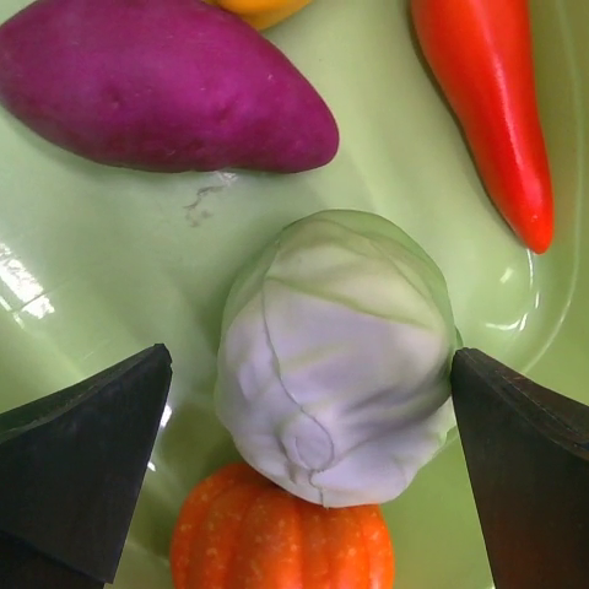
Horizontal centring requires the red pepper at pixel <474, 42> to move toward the left.
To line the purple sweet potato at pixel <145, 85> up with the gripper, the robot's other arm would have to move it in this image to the right.
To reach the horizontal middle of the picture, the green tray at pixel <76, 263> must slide right.
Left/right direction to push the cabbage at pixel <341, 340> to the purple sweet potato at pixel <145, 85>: left.
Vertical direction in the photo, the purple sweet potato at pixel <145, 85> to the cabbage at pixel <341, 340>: down.
